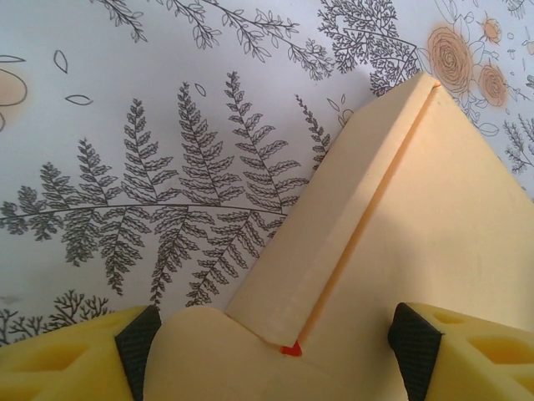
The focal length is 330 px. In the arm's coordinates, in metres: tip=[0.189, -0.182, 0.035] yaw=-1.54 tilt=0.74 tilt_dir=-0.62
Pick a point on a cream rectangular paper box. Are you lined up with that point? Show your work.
Cream rectangular paper box: at (410, 213)
Going straight down, the gripper lands at: (276, 320)
Gap right in the picture ≈ 0.038 m
Gap up in the picture ≈ 0.031 m
Picture right, in the arm's axes = (cos(yaw), sin(yaw)) = (cos(-1.54), sin(-1.54)) = (0.031, -1.000)
Picture up, in the arm's axes = (-sin(yaw), cos(yaw)) = (1.000, 0.031)
Move = gap right * picture right + gap up * picture up = 0.038 * (0.031, -1.000) + 0.031 * (1.000, 0.031) = (0.032, -0.037) m
Target = tip + move = (0.189, -0.182) + (0.032, -0.037) = (0.221, -0.219) m
Distance to move = sqrt(0.032^2 + (-0.037)^2) = 0.049 m
Lined up (within 0.02 m)? 0.049 >= 0.02, so no
